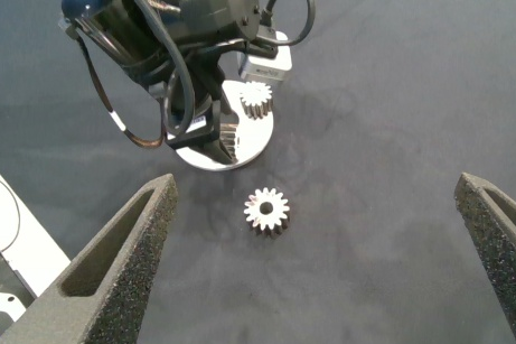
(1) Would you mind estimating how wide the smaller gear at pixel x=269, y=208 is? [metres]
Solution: 0.050 m
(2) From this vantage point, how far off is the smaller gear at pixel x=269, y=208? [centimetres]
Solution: 42.9 cm
